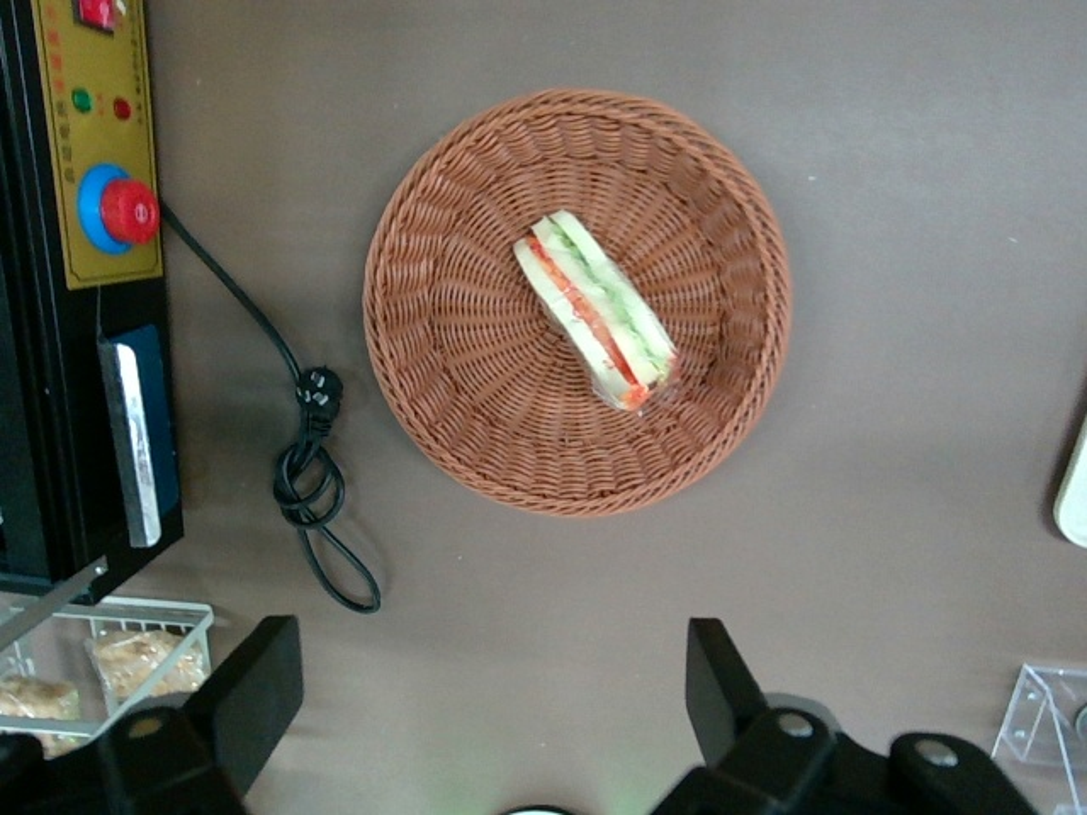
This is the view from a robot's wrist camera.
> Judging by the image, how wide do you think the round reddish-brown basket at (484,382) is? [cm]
About 29.1 cm.
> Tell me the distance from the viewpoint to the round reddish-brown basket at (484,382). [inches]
About 20.2 in.
